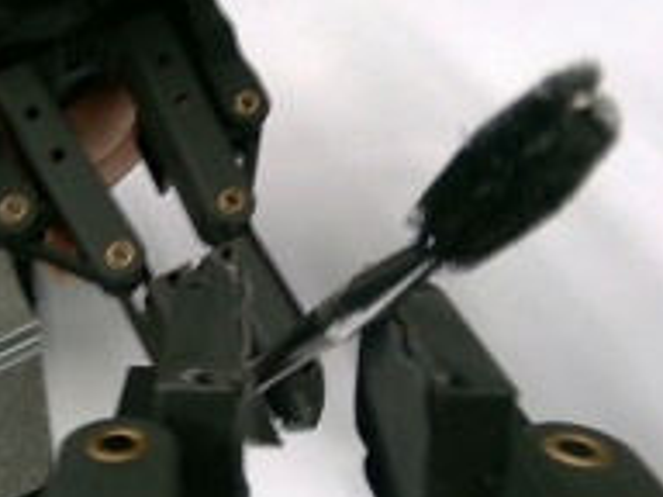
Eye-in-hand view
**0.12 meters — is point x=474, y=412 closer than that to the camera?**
Yes

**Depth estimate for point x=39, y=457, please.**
0.99 meters

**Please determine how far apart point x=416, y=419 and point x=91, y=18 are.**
0.12 meters

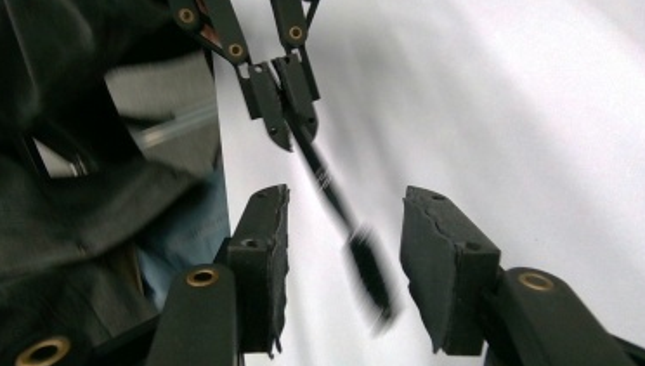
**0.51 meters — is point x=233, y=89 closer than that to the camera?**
Yes

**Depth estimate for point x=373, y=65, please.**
0.27 meters

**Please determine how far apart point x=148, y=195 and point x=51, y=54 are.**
0.13 meters

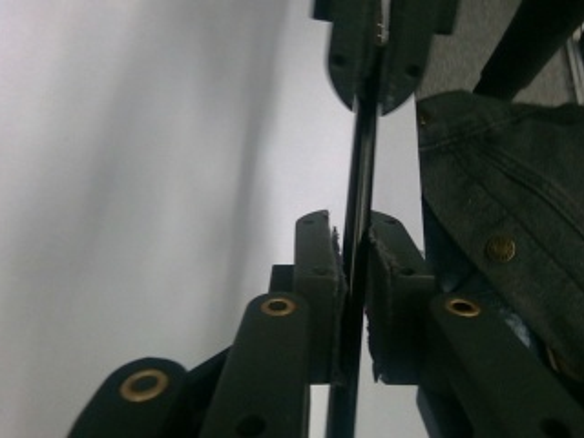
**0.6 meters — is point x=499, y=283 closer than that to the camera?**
Yes

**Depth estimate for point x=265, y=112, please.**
0.18 meters

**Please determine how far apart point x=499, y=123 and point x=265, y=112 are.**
0.20 meters

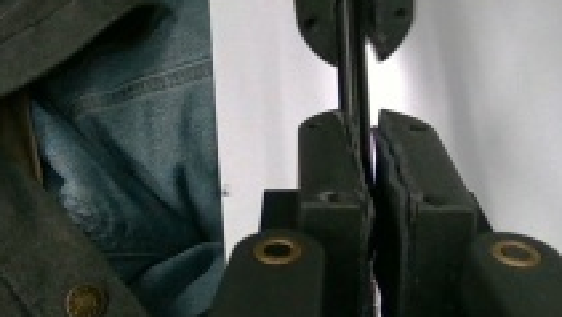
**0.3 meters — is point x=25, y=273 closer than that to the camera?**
Yes

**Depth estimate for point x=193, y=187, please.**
0.31 meters

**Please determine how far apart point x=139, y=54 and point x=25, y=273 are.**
0.13 meters

